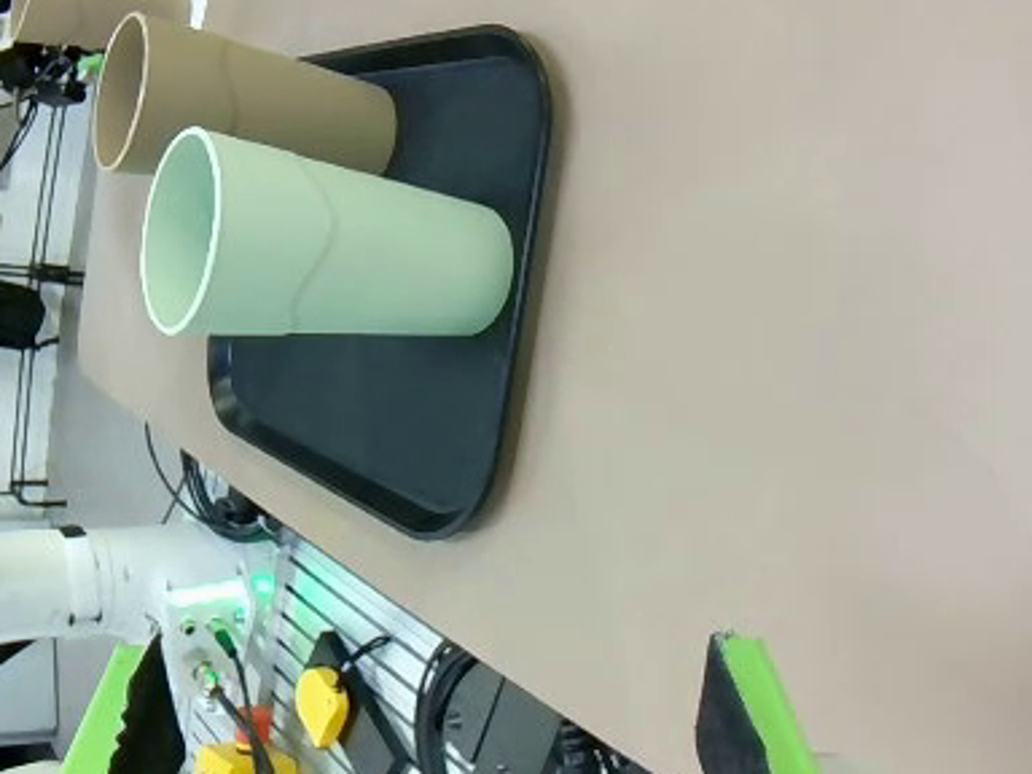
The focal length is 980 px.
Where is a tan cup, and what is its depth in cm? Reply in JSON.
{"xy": [173, 76], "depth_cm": 45.9}
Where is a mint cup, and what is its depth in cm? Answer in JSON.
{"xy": [267, 240], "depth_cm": 37.7}
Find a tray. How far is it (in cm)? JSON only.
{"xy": [393, 420], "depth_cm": 54.5}
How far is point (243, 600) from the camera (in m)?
0.946
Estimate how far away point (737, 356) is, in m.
0.359
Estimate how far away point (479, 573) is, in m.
0.479
